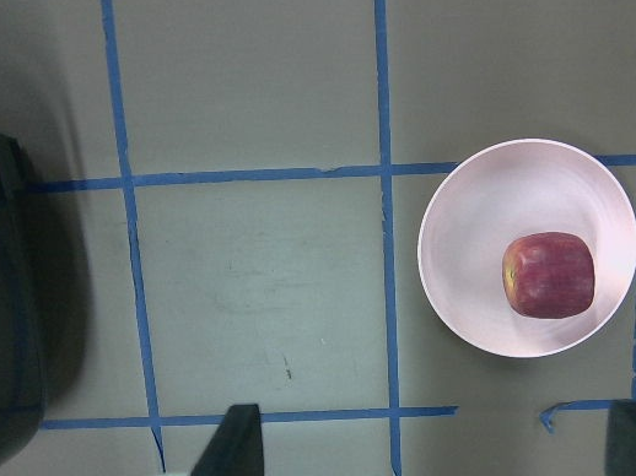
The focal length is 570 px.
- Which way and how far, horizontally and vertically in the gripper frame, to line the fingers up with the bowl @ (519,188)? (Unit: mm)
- right: 96 mm; up: 43 mm
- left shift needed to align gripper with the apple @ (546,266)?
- nope
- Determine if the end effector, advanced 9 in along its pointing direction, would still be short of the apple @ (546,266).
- yep
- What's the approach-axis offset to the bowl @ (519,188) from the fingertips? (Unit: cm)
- 38.2 cm
